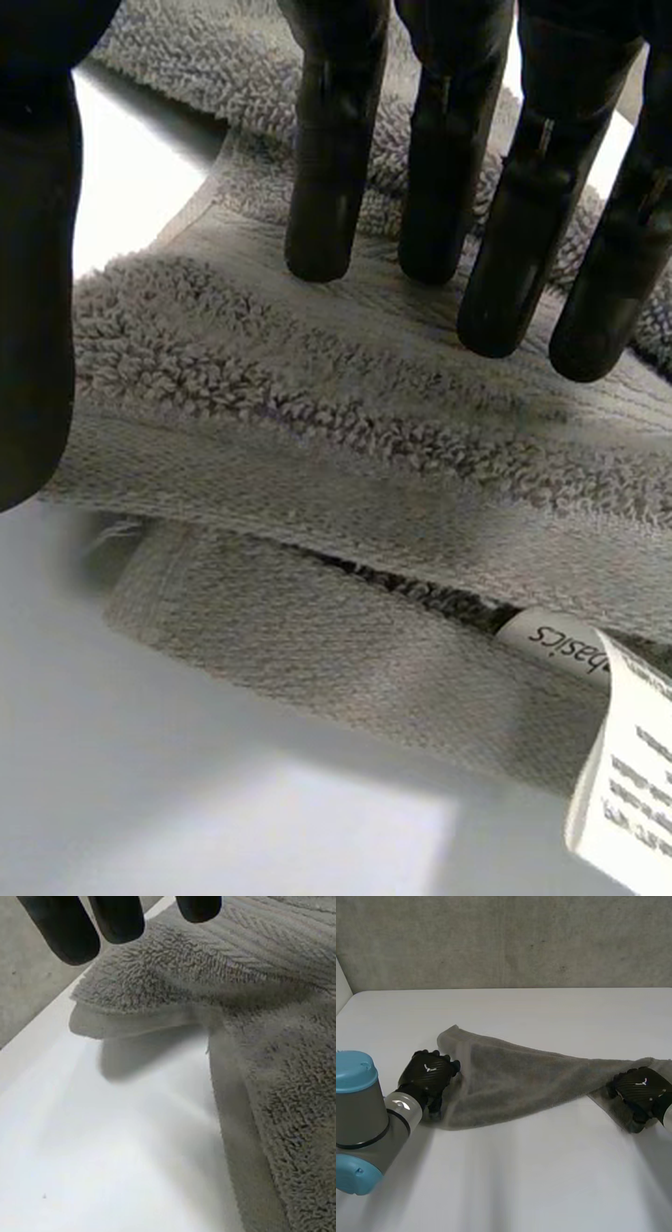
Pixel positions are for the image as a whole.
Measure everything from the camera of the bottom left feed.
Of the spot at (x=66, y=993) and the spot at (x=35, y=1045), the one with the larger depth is the spot at (x=66, y=993).
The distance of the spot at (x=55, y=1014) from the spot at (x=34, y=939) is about 10.4 cm.
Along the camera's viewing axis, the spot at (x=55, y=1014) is 58.3 cm out.
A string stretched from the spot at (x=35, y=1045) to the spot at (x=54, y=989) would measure 13.3 cm.
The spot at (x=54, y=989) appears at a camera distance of 64.5 cm.
